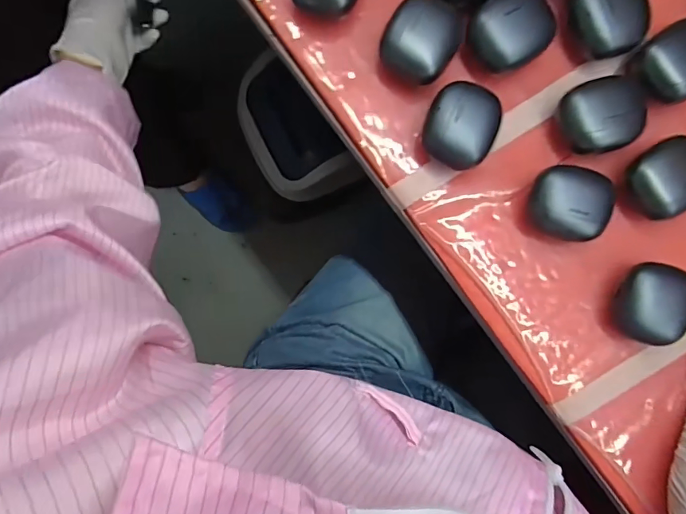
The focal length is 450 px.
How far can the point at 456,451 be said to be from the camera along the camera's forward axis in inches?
9.41

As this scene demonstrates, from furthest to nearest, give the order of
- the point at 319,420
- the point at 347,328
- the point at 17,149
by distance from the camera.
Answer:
1. the point at 347,328
2. the point at 17,149
3. the point at 319,420

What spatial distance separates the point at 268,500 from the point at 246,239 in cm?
95.4

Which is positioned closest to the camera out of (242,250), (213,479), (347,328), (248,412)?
(213,479)

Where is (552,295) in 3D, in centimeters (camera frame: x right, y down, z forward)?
(15.7, 3.1, 34.7)

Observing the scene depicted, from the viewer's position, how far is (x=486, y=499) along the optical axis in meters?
0.226

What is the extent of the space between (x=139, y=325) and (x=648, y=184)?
0.340 m

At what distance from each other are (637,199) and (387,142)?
0.182 m

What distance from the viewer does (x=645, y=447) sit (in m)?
0.337

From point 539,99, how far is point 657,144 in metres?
0.087

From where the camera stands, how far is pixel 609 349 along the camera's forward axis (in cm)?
34.0

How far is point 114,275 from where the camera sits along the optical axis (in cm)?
22.6

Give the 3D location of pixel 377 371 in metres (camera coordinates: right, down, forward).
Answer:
(0.034, 0.119, 0.456)

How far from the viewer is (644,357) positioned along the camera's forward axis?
0.342 meters

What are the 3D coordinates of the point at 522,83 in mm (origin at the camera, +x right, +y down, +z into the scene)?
(131, -125, 353)

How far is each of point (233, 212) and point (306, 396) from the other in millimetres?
900

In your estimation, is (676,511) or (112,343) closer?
(112,343)

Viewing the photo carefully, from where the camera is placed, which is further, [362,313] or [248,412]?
[362,313]

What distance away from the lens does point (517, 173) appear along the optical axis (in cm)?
34.9

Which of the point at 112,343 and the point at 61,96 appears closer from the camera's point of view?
the point at 112,343

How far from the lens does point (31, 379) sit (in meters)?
0.163

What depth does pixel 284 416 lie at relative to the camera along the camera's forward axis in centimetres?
18.3

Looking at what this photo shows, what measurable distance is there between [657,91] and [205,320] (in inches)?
37.80
